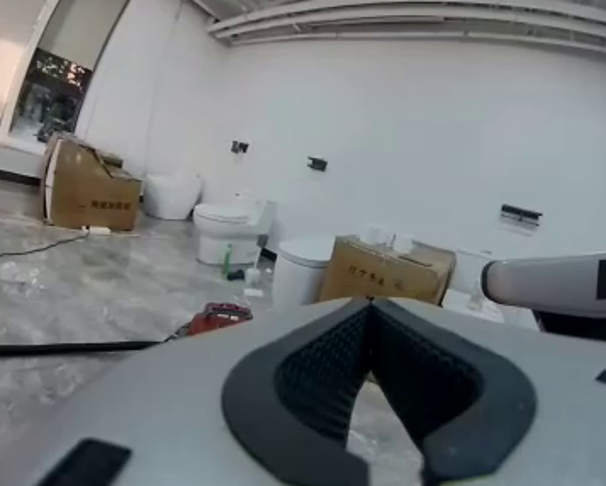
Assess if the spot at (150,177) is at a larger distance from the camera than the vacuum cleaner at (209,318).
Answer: yes
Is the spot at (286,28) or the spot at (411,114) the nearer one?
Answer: the spot at (411,114)
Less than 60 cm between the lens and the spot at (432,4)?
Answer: no
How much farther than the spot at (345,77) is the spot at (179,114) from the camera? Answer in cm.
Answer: 109 cm
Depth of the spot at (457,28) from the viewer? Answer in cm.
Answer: 145 cm
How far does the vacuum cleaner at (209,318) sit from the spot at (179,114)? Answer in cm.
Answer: 348 cm
